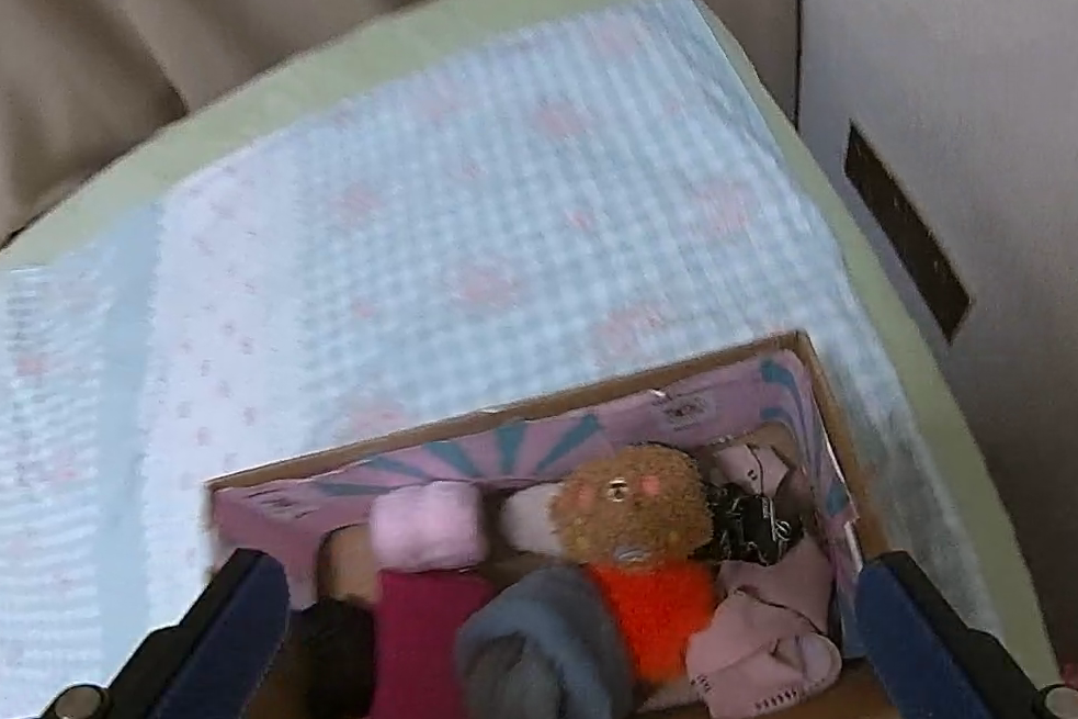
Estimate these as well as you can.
Relative position in the image: is the magenta cloth located at (421, 610) right or left of the brown stuffed toy?
left
Is the brown stuffed toy too broad to fit between fingers with a 25 millimeters opening?
yes
